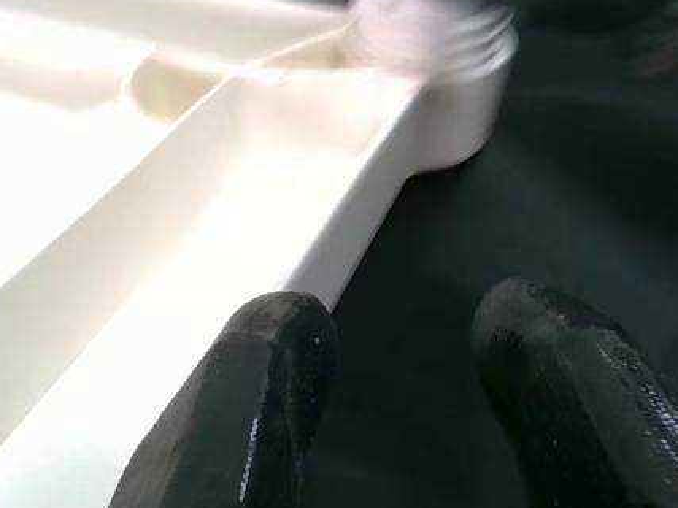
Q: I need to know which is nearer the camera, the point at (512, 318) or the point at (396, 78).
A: point at (512, 318)
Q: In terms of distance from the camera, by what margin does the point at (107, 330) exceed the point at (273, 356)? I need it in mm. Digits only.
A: 80
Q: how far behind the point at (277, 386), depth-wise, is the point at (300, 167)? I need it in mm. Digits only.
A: 123
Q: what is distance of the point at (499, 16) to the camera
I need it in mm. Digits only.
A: 172
